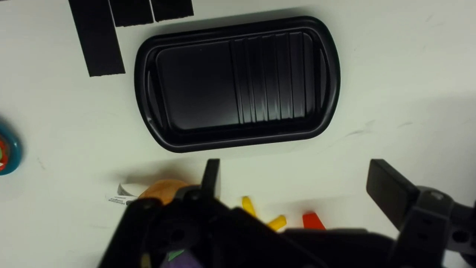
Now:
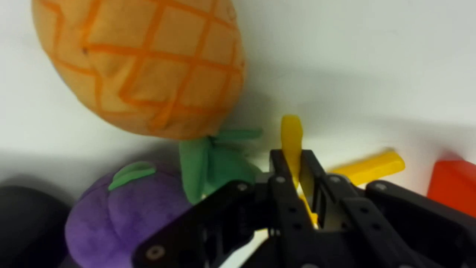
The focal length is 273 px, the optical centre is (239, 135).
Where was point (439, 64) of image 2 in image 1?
[285, 181]
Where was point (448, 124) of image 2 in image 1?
[300, 200]
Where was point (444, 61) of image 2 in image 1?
[286, 180]
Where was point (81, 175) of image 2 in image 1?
hidden
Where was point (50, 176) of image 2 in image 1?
hidden
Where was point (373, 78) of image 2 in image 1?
[261, 191]
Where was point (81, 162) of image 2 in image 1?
hidden
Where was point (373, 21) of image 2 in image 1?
[252, 173]
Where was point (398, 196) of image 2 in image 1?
on the gripper
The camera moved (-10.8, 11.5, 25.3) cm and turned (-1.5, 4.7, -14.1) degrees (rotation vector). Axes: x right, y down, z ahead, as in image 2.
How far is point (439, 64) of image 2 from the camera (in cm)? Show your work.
Match in image 1: (285, 181)
Lens distortion: small
Without the rotation = (285, 181) rotated by (1.5, -4.7, 14.1) degrees = (251, 180)
Disparity in x = 251 - 439 = -188 px
Pixels from centre = 251 - 239 = 12 px
Depth = (focal length * move right - pixels from centre * move ahead) / disparity = (273 * (-10.8) - 12 * 25.3) / (-188) = (-2948.4 - 303.6) / (-188) = -3252 / (-188) = 17.3 cm
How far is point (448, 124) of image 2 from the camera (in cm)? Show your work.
Match in image 1: (300, 200)
Lens distortion: small
Without the rotation = (300, 200) rotated by (1.5, -4.7, 14.1) degrees = (260, 202)
Disparity in x = 260 - 448 = -188 px
Pixels from centre = 260 - 239 = 21 px
Depth = (focal length * move right - pixels from centre * move ahead) / disparity = (273 * (-10.8) - 21 * 25.3) / (-188) = (-2948.4 - 531.3) / (-188) = -3479.7 / (-188) = 18.5 cm
